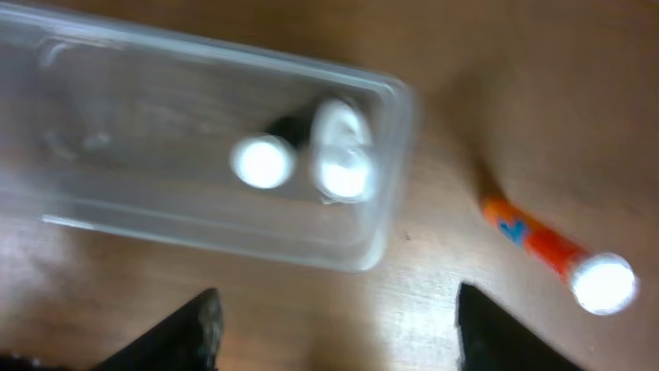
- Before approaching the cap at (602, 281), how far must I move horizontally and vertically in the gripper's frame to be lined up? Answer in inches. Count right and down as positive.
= [6.5, 2.5]
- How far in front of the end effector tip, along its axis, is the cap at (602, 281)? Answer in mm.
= 86
